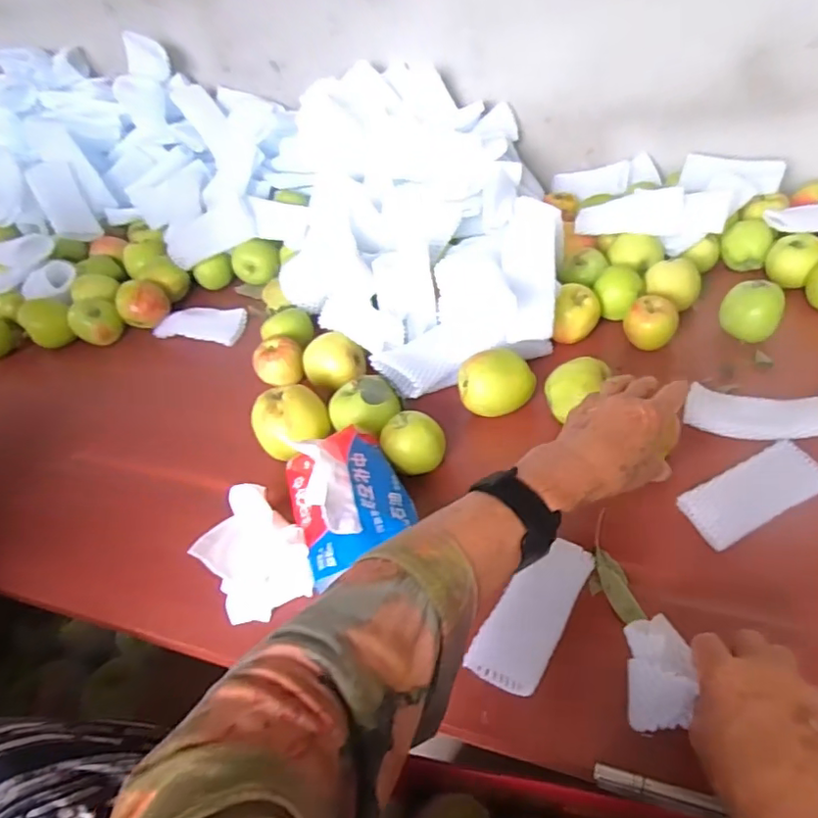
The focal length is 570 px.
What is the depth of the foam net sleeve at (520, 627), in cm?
43.5
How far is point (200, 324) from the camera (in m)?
0.760
